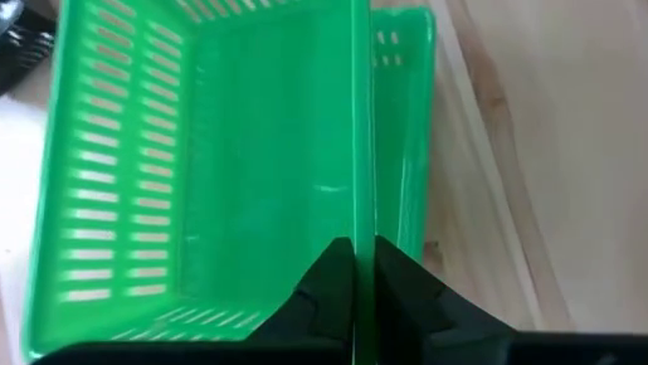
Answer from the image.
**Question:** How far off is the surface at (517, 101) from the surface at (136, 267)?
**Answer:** about 22.1 cm

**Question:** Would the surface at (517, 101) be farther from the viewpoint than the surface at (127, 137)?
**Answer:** yes

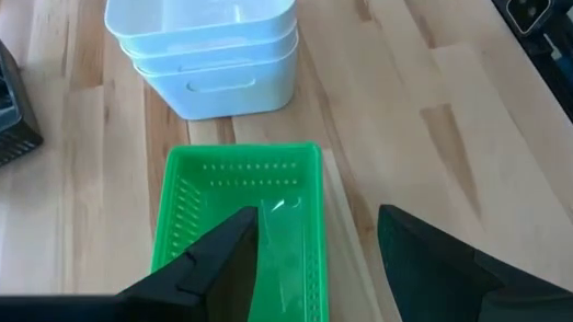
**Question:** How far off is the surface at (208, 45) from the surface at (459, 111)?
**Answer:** about 24.2 cm

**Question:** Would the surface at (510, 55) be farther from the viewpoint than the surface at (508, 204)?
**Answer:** yes

